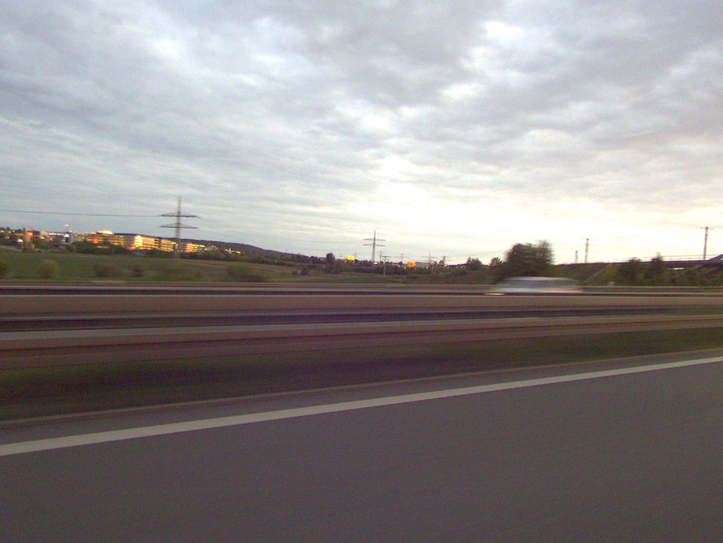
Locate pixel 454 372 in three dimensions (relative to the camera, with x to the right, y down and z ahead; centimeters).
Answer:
(145, 153, 797)

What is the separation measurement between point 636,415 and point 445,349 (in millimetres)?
3358

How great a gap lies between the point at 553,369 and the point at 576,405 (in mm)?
2686

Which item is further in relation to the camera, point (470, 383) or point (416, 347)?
point (416, 347)

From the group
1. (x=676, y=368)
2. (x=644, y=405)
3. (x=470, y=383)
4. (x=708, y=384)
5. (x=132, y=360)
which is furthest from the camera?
(x=676, y=368)

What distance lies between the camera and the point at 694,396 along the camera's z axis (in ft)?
23.5

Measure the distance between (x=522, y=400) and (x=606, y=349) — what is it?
545cm

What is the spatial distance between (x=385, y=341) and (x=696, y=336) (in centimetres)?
1050

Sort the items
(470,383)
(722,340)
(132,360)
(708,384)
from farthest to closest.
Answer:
(722,340), (708,384), (470,383), (132,360)

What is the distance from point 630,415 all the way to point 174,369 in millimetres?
5574

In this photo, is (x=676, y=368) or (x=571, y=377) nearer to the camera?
(x=571, y=377)

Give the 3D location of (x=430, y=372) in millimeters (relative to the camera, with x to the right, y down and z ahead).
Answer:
(1074, 1525, 7946)

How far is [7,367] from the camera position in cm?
503

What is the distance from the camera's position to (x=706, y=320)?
43.6 feet

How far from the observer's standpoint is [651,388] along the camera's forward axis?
24.8ft

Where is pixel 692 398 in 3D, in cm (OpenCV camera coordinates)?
(452, 167, 706)

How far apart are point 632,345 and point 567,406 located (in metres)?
6.54

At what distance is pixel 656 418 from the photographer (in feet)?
19.1

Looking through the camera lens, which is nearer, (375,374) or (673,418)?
(673,418)

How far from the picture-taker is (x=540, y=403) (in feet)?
21.1

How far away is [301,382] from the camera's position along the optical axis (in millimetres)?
6763

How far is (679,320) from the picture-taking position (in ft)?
40.9

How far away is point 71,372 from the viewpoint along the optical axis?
5857mm
